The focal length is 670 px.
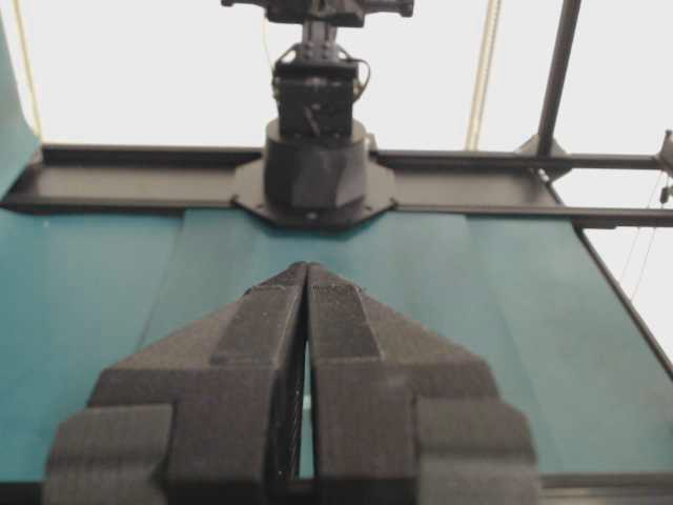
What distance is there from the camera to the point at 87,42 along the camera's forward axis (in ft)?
3.308

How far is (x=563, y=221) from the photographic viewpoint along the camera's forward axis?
769 mm

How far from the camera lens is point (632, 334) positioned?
22.93 inches

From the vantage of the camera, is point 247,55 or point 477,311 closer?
point 477,311

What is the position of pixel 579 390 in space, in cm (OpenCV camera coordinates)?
(19.8, 11.0, 51.6)

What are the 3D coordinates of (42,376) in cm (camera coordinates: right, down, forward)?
(-22.0, 10.0, 52.3)

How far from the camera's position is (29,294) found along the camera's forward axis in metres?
0.625

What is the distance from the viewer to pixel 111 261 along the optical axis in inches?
26.70

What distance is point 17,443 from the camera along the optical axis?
0.460 meters

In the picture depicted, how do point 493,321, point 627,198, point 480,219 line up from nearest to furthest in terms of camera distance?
point 493,321
point 480,219
point 627,198

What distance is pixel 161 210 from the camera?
30.29 inches

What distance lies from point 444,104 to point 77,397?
784 millimetres

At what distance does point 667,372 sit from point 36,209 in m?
0.668

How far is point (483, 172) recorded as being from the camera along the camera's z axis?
0.894m

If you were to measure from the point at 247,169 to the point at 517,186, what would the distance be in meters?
0.345

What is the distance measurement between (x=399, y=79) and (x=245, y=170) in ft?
1.173

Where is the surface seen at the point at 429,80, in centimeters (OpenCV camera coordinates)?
(16.9, -26.8, 107.0)

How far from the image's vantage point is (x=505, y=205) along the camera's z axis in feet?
2.603

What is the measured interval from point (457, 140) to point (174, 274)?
2.100 ft

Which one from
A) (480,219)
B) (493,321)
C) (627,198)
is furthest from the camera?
(627,198)

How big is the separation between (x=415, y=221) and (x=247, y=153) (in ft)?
0.899

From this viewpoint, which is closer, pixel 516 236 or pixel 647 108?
pixel 516 236

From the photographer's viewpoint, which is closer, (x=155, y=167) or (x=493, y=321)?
(x=493, y=321)
